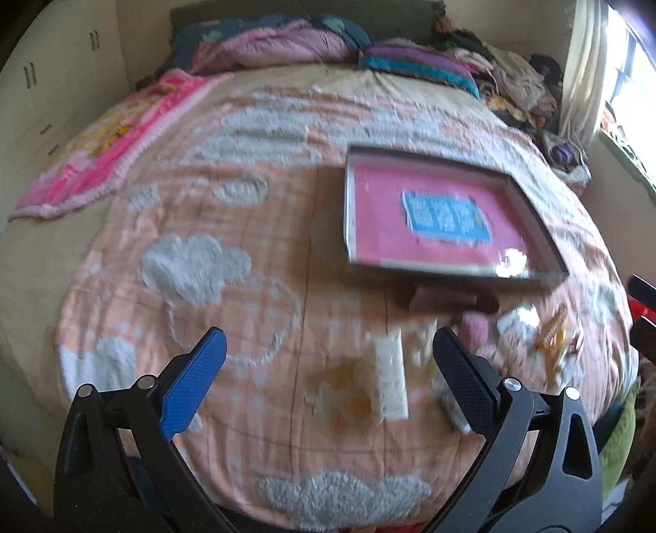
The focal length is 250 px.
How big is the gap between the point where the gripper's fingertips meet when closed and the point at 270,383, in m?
0.10

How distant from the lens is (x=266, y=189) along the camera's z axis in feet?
1.07

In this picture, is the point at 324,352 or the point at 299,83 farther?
the point at 299,83

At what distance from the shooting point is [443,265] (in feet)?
0.86

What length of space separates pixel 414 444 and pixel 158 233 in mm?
371

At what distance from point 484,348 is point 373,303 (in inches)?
4.68

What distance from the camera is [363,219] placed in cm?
30.3

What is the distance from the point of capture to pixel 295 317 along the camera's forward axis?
0.22m

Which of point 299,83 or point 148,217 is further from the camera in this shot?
point 299,83

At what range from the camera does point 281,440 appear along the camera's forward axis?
16.5 cm

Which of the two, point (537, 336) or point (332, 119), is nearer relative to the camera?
point (537, 336)

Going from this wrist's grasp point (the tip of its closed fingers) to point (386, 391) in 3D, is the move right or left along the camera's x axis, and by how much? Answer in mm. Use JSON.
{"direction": "right", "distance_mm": 44}

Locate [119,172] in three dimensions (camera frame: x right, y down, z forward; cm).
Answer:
(-43.2, -18.5, 37.1)

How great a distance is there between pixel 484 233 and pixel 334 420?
11.51 inches

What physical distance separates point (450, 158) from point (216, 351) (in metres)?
0.41

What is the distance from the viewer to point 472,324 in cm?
19.6

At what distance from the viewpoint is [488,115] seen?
2.314ft

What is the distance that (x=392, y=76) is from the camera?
2.892ft

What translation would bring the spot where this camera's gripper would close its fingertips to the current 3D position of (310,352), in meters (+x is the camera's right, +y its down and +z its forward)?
(-0.014, 0.044, 0.075)

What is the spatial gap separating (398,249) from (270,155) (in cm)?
25.8

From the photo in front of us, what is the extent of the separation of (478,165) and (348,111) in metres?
0.32

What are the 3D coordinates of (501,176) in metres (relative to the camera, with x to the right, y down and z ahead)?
(0.311, -0.151, 0.352)

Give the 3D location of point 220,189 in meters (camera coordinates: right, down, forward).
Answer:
(-0.150, -0.101, 0.325)

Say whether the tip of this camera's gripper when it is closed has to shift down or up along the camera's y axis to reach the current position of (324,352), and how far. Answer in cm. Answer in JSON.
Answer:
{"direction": "down", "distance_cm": 4.4}

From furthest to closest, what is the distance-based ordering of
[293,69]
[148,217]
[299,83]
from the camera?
[293,69] → [299,83] → [148,217]

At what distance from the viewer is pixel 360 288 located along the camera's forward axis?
24.2 cm

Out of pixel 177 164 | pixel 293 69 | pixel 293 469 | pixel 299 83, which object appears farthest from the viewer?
pixel 293 69
